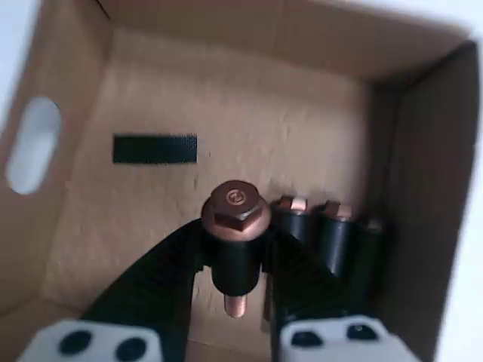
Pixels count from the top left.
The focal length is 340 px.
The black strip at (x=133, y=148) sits 21.5 centimeters from the camera.
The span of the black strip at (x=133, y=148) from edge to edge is 1.8 centimeters.
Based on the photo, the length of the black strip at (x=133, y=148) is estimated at 5.2 centimeters.
